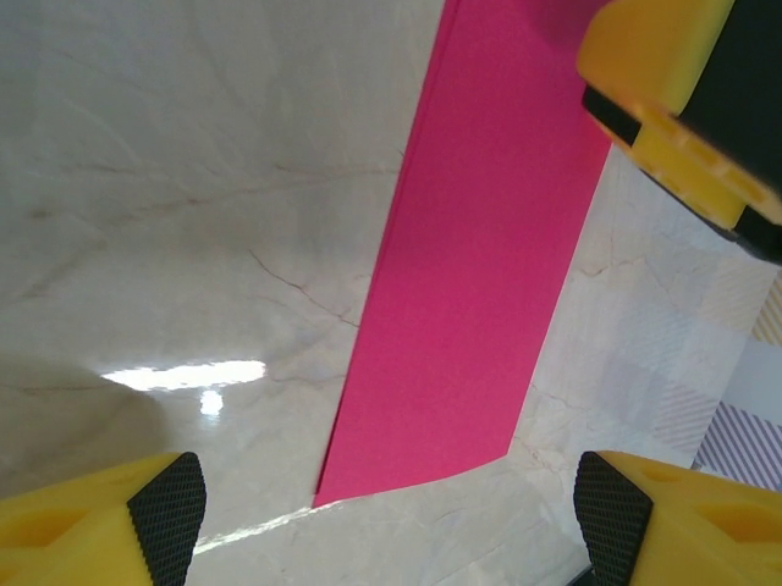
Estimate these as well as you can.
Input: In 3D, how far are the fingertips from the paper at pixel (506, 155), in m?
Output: 0.09 m
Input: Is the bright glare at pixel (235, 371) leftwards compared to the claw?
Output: yes
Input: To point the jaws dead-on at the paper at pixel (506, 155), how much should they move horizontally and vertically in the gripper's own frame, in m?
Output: 0.03 m right, then 0.05 m up
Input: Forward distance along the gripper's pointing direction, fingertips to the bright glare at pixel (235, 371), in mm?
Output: 16 mm
